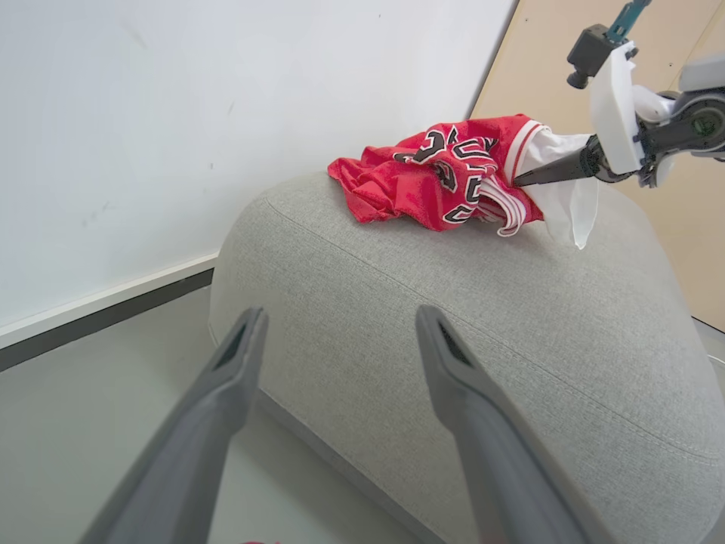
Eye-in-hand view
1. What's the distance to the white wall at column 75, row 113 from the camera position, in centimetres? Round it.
Estimated at 38 cm.
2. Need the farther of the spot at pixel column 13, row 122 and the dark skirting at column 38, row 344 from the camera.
The dark skirting at column 38, row 344, I'd say.
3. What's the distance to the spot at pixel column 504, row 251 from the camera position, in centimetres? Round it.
The spot at pixel column 504, row 251 sits about 39 cm away.
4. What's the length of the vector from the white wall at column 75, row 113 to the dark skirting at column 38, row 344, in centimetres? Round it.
I'd say 33 cm.
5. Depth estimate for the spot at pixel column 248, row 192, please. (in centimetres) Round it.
Maybe 71 cm.
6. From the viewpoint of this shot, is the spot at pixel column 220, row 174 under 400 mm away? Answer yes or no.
no
